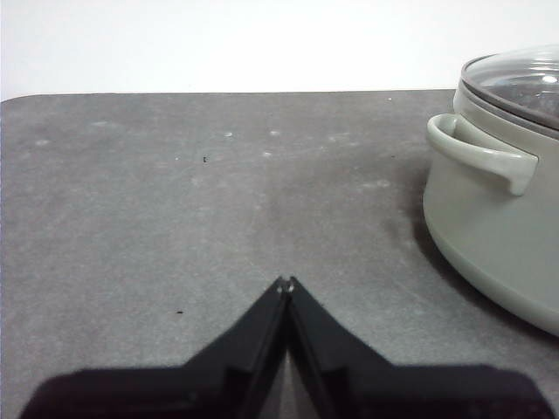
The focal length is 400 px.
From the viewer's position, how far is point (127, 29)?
2.148 feet

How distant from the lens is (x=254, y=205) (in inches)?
15.61

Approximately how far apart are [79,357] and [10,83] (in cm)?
63.8

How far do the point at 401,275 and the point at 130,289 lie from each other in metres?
0.21

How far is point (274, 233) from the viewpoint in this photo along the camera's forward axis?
0.36 meters

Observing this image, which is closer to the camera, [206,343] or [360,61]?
[206,343]

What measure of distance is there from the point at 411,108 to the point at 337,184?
0.30 m

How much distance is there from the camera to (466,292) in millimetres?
299

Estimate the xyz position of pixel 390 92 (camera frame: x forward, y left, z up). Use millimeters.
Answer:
(727, -191, 214)

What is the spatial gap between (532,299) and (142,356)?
0.24m

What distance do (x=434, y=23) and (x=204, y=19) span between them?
0.39 meters

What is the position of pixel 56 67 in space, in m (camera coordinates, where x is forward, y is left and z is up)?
(0.676, 0.390, 0.242)

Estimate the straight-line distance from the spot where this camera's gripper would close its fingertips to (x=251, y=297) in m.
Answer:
0.16

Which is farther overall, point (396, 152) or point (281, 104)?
point (281, 104)

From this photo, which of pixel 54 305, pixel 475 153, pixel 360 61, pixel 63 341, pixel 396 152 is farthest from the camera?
pixel 360 61

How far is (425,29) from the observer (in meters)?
0.70

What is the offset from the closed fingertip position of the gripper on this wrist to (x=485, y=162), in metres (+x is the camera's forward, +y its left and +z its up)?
(0.094, -0.113, 0.054)

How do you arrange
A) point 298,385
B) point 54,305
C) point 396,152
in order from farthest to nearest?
point 396,152
point 54,305
point 298,385

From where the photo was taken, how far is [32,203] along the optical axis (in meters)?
0.39

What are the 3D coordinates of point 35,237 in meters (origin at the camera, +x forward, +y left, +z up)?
(0.343, 0.215, -0.024)

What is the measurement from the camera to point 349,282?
1.004 ft

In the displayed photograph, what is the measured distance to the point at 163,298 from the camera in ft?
0.94

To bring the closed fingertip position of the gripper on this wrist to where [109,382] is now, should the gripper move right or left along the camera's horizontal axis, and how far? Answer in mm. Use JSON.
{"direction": "left", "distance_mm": 24}

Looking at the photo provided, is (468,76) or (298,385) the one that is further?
(468,76)

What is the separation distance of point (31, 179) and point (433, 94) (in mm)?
643

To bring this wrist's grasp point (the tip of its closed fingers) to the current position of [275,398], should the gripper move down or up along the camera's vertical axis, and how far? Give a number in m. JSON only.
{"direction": "down", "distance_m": 0.023}

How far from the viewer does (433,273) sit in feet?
1.04
